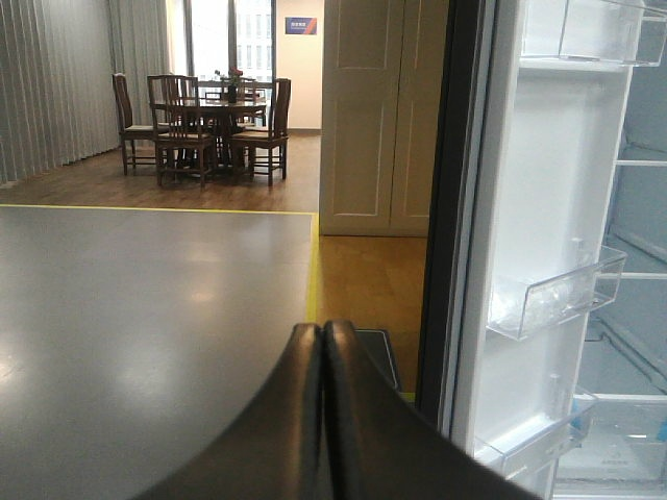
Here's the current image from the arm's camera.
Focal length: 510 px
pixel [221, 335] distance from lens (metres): 2.19
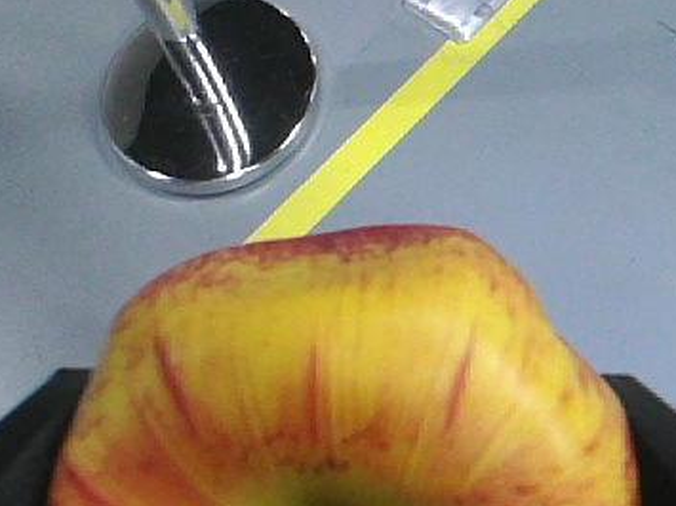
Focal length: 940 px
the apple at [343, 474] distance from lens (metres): 0.10
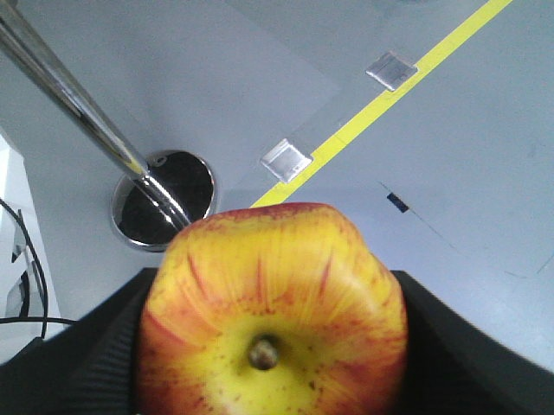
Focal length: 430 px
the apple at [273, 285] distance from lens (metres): 0.09
